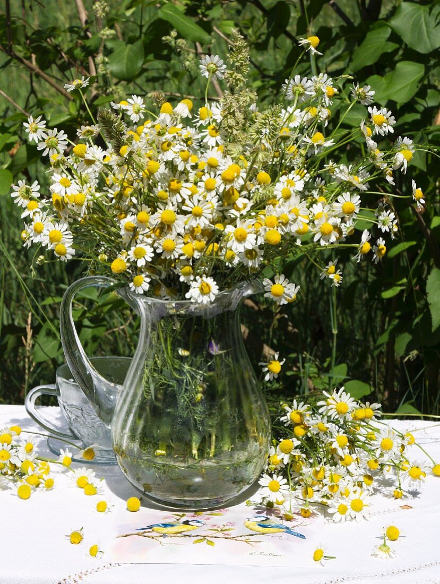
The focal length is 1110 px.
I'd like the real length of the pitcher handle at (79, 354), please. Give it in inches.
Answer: ~6.2 in
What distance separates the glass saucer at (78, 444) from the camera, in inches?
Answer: ~51.3 in
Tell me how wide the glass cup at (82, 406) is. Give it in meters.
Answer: ~0.097 m
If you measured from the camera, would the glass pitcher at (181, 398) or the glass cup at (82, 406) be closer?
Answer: The glass pitcher
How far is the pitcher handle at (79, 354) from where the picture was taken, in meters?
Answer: ~1.205 m
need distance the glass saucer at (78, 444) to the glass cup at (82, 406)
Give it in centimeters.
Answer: ~6.0 cm
